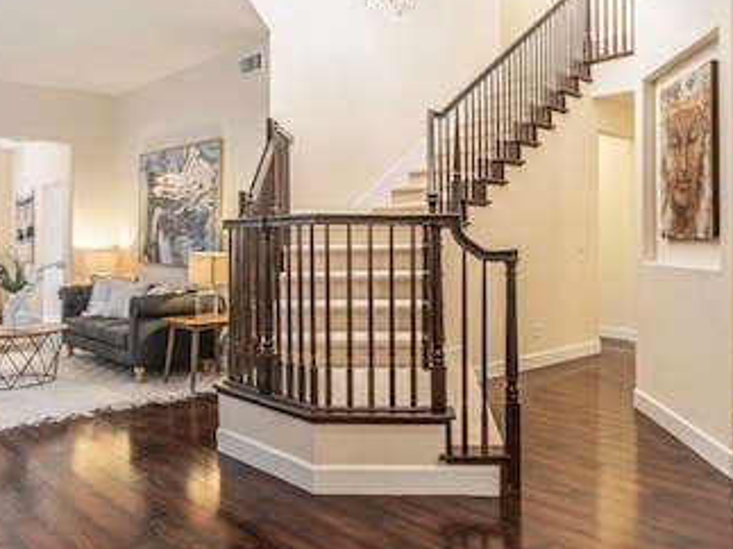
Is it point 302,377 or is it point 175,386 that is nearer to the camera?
point 302,377

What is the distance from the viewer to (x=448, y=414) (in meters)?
3.41

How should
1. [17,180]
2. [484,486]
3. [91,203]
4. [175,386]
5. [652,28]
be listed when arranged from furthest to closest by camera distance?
1. [17,180]
2. [91,203]
3. [175,386]
4. [652,28]
5. [484,486]

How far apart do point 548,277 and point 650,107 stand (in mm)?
2039

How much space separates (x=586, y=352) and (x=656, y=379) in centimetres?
220

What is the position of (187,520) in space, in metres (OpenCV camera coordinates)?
(-0.80, 1.11, 3.22)

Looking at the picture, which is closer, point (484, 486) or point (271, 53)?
point (484, 486)

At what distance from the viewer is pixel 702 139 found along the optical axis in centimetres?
386

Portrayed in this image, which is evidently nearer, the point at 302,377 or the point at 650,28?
the point at 302,377

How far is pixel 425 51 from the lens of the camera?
7.04m

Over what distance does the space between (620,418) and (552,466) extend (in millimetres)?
1185

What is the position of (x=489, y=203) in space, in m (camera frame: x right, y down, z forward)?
(1.08, -0.64, 5.80)

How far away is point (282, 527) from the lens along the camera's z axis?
3115mm

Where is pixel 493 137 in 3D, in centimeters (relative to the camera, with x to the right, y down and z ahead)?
(120, -129, 616)

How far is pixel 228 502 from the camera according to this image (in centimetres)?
341

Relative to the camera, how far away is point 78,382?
6.12 meters

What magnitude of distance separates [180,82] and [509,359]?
5705 millimetres

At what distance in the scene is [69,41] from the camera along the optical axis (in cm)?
651

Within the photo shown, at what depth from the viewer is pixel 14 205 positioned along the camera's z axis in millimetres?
11702

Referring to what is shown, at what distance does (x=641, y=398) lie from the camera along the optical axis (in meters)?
4.92

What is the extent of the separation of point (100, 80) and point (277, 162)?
372cm

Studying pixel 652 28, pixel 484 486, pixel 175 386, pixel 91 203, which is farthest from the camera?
pixel 91 203

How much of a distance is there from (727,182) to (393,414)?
220 centimetres
